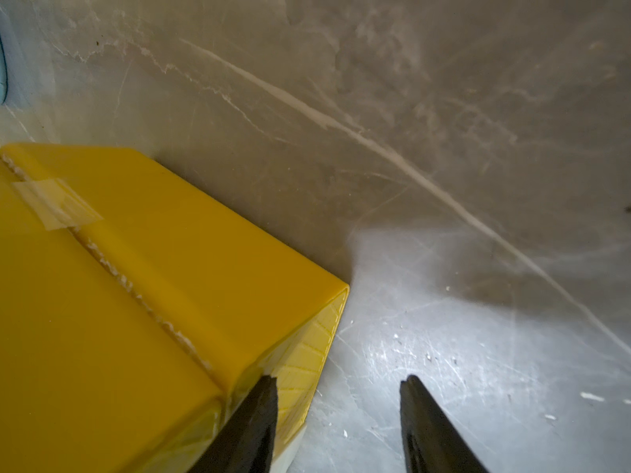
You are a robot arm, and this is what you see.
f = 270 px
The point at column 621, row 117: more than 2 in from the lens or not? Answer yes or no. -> yes
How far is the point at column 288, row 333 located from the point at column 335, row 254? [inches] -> 2.0 in
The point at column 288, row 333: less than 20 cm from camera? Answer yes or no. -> yes
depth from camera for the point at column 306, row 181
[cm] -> 14.2 cm
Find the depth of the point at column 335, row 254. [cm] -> 14.1 cm
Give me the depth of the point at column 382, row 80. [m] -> 0.110 m
